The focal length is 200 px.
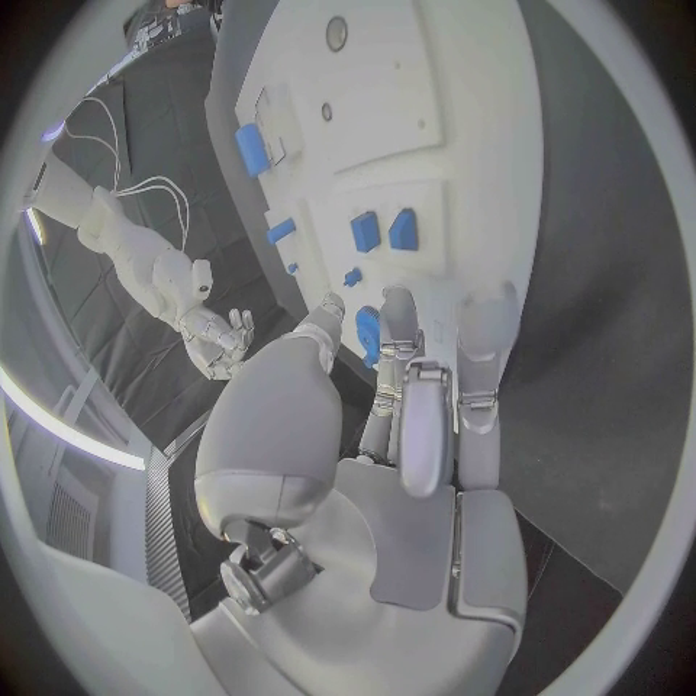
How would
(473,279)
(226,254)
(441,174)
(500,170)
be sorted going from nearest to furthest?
(500,170) → (441,174) → (473,279) → (226,254)

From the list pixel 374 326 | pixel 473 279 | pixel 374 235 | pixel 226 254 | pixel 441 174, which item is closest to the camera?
pixel 441 174

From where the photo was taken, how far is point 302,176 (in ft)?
0.628

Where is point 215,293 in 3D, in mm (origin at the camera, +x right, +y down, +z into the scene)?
(-787, -257, 961)

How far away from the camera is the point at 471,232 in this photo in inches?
3.74

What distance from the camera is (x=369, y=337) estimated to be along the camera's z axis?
0.219m

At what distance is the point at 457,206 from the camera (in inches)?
3.68

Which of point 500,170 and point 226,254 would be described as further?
point 226,254

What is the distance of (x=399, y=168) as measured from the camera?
10.8 centimetres

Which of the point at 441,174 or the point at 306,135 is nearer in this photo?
the point at 441,174

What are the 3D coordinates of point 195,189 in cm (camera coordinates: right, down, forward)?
(-91.7, -75.3, 79.0)

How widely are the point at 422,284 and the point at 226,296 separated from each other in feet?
3.865

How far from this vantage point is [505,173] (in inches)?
2.51

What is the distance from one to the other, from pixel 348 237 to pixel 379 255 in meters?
0.044

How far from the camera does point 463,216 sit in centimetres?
9.4

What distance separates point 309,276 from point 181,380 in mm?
1144

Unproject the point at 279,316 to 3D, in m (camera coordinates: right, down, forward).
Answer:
(-0.490, -0.176, 1.277)

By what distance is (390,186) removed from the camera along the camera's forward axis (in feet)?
0.382

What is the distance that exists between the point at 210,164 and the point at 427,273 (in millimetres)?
1416

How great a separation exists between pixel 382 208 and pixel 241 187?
49.9 centimetres

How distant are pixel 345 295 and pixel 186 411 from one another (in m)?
1.321

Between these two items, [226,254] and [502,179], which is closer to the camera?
[502,179]

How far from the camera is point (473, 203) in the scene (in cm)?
8.5
